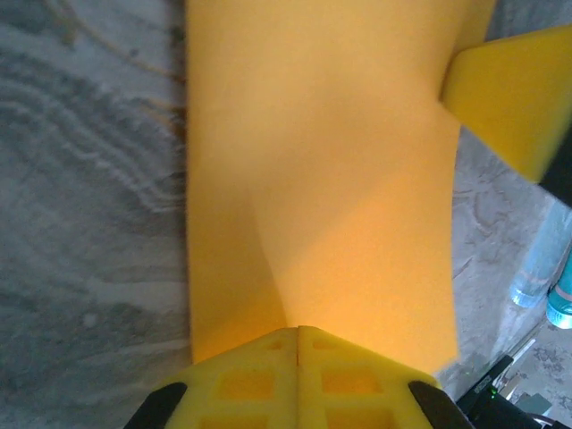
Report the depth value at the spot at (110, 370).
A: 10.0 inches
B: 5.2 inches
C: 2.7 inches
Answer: C: 2.7 inches
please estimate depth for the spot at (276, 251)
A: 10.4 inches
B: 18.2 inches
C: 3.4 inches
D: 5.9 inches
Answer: C: 3.4 inches
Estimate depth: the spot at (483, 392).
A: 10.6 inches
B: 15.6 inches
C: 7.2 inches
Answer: B: 15.6 inches
